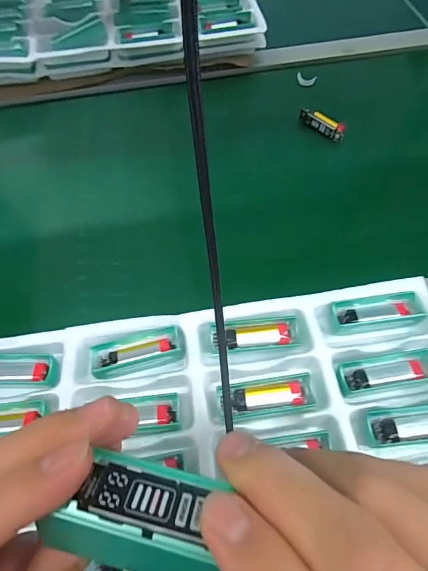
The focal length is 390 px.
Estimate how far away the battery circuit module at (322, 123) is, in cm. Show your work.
Endpoints: (299, 113), (344, 135)
True span ≈ 6.7 cm
Apparent span = sqrt((344 - 299)^2 + (135 - 113)^2) = 50 px
Depth = focal length * true span / apparent span = 390 * 6.7 / 50 = 52.3 cm
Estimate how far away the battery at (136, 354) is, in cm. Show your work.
Endpoints: (99, 361), (171, 342)
True span ≈ 6.8 cm
Apparent span = sqrt((171 - 99)^2 + (361 - 342)^2) = 74 px
Depth = focal length * true span / apparent span = 390 * 6.8 / 74 = 35.8 cm
